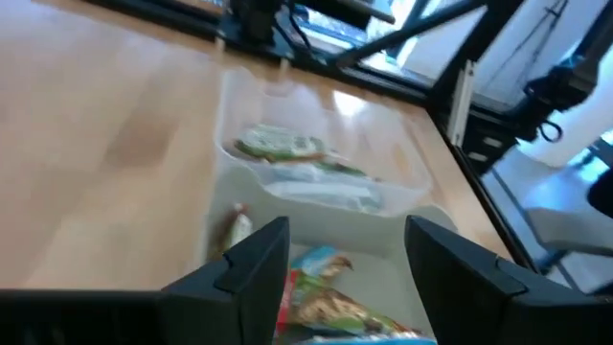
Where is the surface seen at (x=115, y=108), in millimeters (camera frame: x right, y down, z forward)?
(-205, -70, 325)

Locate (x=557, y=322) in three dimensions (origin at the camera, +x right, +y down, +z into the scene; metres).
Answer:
(0.037, 0.022, 0.046)

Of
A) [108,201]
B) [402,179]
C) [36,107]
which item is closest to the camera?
[108,201]

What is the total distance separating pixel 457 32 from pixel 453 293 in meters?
3.264

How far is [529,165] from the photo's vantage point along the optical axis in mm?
2748

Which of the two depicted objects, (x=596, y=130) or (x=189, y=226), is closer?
(x=189, y=226)

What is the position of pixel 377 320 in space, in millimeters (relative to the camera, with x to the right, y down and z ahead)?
(49, 104, 222)

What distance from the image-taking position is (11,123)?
26.9 cm

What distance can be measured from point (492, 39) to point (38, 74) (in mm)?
643

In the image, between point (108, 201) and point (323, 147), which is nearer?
point (108, 201)

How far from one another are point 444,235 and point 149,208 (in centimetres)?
24.5

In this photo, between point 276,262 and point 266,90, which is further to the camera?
point 266,90

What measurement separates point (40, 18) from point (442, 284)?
1.736ft

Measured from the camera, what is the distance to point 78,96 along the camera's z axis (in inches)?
12.48

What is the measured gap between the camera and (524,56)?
3.106 meters

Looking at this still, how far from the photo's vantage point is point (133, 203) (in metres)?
0.258

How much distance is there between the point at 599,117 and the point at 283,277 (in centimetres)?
349.9

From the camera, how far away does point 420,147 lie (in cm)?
50.9

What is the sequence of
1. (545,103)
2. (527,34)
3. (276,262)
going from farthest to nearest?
(527,34)
(545,103)
(276,262)

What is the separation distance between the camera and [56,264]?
20.6 cm

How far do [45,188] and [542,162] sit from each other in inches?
141.19

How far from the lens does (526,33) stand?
117.36 inches

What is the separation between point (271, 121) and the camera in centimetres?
40.8
